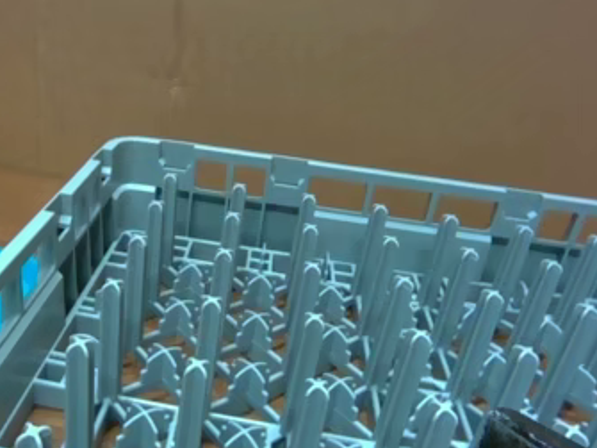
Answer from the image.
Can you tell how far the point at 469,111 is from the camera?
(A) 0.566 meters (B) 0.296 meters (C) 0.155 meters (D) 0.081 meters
(A) 0.566 meters
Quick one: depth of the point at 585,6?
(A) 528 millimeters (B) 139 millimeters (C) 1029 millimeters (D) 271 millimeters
(A) 528 millimeters
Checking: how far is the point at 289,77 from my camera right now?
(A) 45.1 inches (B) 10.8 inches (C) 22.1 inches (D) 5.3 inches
(C) 22.1 inches
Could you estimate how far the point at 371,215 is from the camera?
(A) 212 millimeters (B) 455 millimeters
(B) 455 millimeters
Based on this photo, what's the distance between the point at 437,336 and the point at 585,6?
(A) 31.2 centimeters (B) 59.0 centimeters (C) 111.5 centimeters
(A) 31.2 centimeters
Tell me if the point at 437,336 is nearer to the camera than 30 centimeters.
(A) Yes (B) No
(B) No
